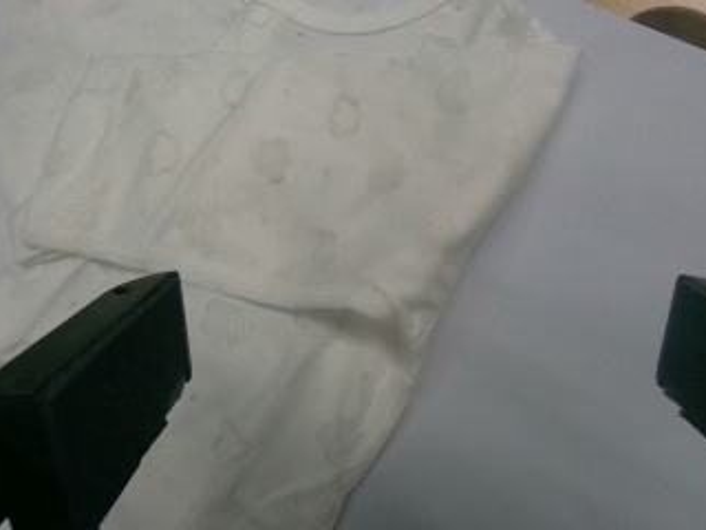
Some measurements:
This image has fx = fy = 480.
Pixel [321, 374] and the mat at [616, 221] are 11.1 cm apart.
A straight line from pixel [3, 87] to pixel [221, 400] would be 16.4 cm long.
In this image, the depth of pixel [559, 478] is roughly 13.8 cm.
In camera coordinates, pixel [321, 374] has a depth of 15.4 cm.
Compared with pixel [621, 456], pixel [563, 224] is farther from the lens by 2.4 cm.
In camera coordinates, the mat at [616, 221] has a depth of 15.8 cm.
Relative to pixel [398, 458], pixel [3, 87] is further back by 6.0 cm.
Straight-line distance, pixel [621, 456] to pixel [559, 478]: 1.9 cm.
